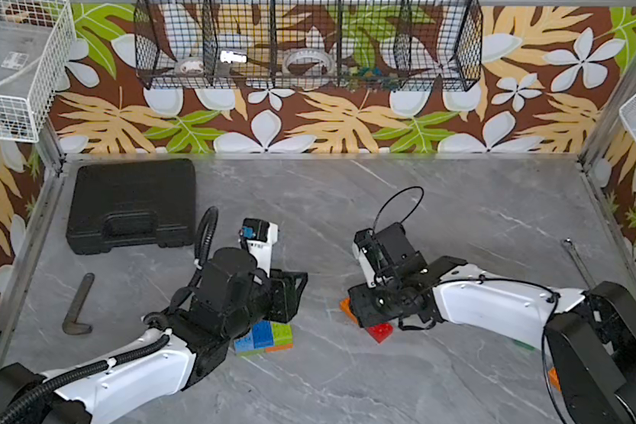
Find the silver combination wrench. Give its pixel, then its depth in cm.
(567, 242), 109.1 cm
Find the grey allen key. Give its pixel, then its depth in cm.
(71, 324), 97.3 cm
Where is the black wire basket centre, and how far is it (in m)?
(382, 27), 0.986 m
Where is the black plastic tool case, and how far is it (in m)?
(108, 206), 1.055 m
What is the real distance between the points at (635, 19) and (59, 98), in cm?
111.8
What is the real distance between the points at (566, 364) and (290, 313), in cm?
37.6
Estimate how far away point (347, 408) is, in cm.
88.8
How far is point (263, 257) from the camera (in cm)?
78.9
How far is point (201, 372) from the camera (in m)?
0.653
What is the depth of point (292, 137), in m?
1.243
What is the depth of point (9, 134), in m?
0.821
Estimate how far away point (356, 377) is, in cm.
92.4
